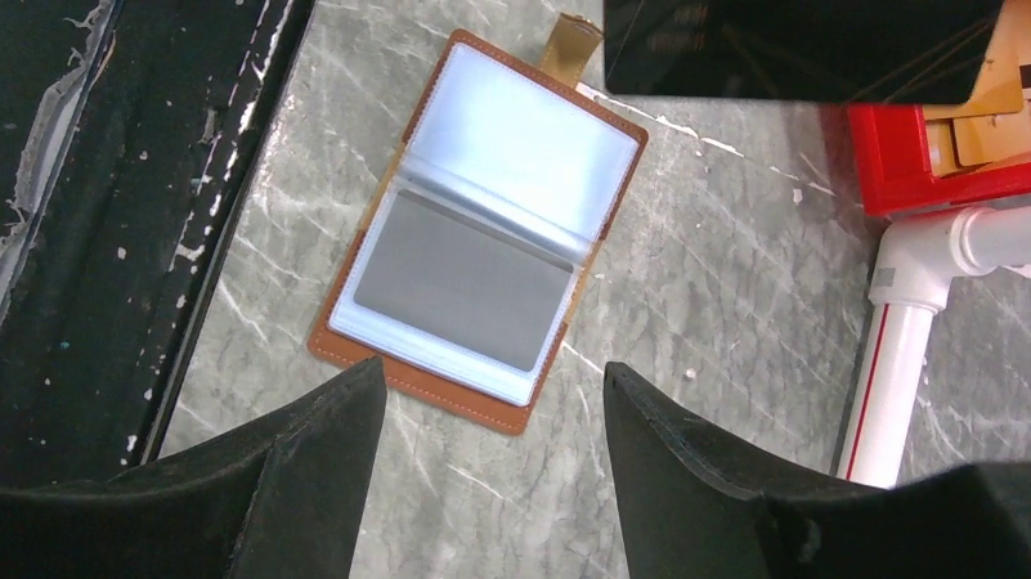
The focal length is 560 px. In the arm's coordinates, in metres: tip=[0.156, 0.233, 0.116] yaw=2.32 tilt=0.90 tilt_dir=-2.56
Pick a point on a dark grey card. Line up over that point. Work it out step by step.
Dark grey card: at (458, 279)
Spot straight below the gripper: (453, 351)
Error right in the image ≈ 0.002 m
Error up in the image ≈ 0.032 m
Image right, in the arm's axes = (cos(yaw), sin(yaw)) = (cos(2.32), sin(2.32)) = (-0.681, 0.732)
Image up, in the arm's axes = (-sin(yaw), cos(yaw)) = (-0.732, -0.681)
Move = error right × image right + error up × image up = 0.002 × (-0.681, 0.732) + 0.032 × (-0.732, -0.681) = (-0.025, -0.020) m
Goal = tip + move = (0.156, 0.233) + (-0.025, -0.020) = (0.131, 0.213) m
Distance to move = √((-0.025)² + (-0.020)²) = 0.032 m
Lined up already (within 0.02 m)? 0.032 ≥ 0.02, so no
